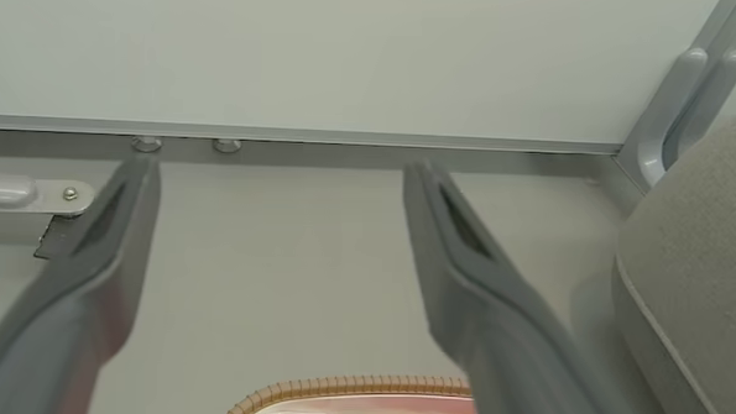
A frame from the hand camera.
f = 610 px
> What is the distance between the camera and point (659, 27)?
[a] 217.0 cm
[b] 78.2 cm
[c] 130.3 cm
[b] 78.2 cm
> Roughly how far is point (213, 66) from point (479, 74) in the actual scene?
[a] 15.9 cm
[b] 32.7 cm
[b] 32.7 cm
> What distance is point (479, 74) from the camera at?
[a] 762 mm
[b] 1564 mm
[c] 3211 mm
[a] 762 mm
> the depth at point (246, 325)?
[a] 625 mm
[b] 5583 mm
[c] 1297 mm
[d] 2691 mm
[a] 625 mm
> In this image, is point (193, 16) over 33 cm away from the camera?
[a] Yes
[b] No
[a] Yes
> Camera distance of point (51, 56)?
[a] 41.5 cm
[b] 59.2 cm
[b] 59.2 cm
